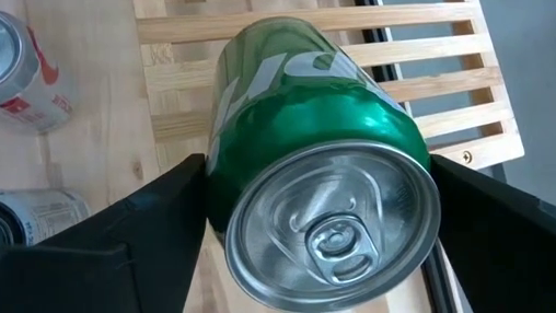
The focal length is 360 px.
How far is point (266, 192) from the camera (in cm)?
8.1
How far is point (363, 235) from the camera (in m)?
0.09
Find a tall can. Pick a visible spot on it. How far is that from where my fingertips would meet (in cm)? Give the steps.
Where the fingertips would meet: at (328, 173), depth ≈ 10.9 cm
Tall can: at (325, 210), depth ≈ 8.7 cm
Forward = object depth - fingertip depth = 8.7 - 10.9 = -2.2 cm
Right of the fingertips ≈ -0.3 cm
Down from the fingertips ≈ 0.5 cm
Total distance = √(forward² + right² + down²) = √((-2.2)² + (-0.3)² + 0.5²) = 2.3 cm
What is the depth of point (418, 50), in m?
0.25
